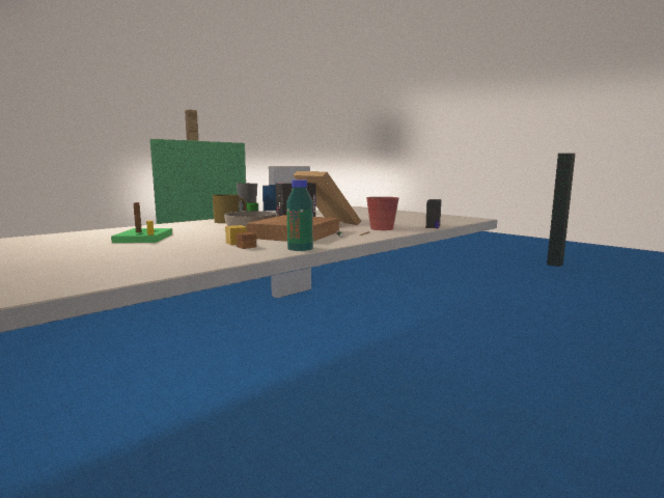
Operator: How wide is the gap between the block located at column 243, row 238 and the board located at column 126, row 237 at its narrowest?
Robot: 194 mm.
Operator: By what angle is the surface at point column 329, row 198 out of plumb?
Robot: 39 deg.
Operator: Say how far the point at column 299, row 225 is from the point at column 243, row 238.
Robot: 121 mm.
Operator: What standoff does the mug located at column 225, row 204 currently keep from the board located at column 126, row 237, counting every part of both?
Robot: 216 mm.
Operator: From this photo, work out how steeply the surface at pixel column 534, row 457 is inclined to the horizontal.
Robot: 0 deg.
